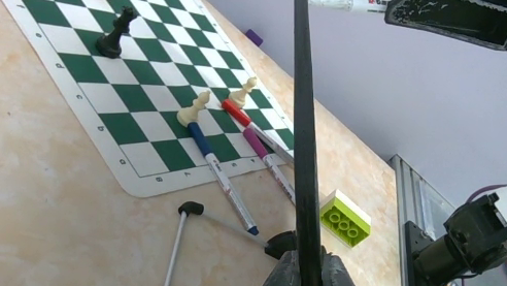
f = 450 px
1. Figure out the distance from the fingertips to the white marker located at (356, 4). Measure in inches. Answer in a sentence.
Right now, the white marker located at (356, 4) is 8.0 in from the gripper tips.
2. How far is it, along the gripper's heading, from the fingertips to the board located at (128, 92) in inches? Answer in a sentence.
In the pointing direction, the distance still to close between the jaws and the board located at (128, 92) is 11.9 in.
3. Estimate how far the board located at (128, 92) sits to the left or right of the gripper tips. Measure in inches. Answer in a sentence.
Lining my fingers up with the board located at (128, 92) takes a sideways move of 7.4 in left.
